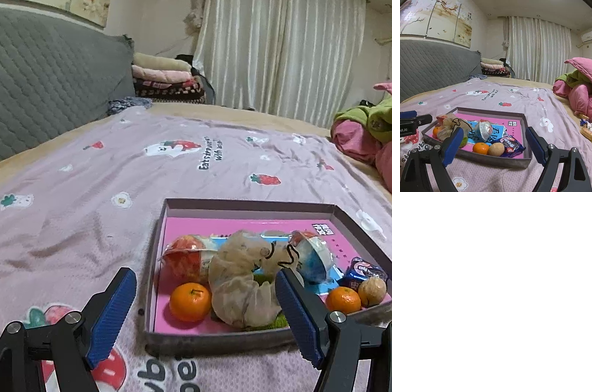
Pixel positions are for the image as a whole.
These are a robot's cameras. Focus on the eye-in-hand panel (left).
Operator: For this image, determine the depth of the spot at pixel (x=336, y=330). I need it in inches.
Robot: 2.4
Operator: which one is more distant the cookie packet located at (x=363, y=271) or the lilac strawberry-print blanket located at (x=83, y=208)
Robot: lilac strawberry-print blanket
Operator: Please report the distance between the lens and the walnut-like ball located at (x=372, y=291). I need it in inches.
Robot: 6.3
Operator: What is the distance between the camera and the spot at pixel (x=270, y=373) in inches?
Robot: 5.4
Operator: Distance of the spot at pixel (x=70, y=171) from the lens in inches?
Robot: 17.8
